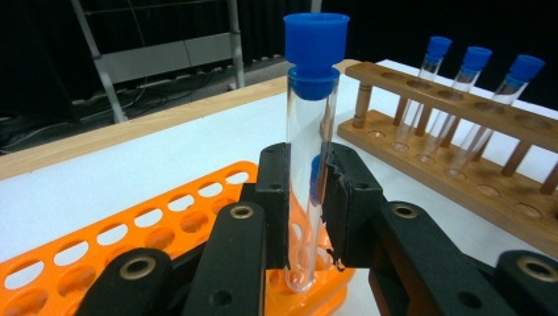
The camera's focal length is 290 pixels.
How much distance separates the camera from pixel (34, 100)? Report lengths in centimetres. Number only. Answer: 138.9
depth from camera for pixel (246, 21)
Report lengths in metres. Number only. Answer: 2.199
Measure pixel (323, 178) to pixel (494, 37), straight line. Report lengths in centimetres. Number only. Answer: 107.8
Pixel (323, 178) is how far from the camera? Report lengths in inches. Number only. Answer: 3.1
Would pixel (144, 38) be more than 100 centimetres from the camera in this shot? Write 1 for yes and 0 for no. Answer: 1
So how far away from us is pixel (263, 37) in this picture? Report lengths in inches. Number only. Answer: 92.8
